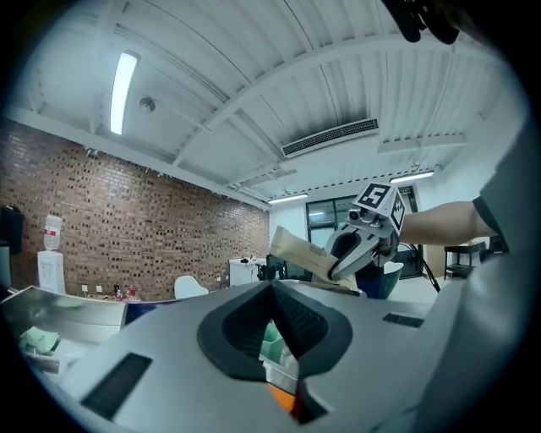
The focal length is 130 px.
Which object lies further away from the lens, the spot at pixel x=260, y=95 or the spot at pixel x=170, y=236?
the spot at pixel x=170, y=236

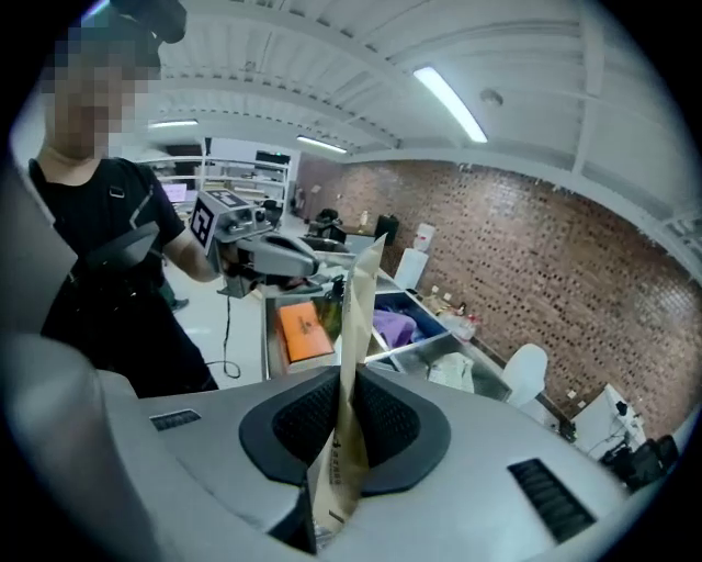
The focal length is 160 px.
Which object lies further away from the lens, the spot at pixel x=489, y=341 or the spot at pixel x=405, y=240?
the spot at pixel x=405, y=240

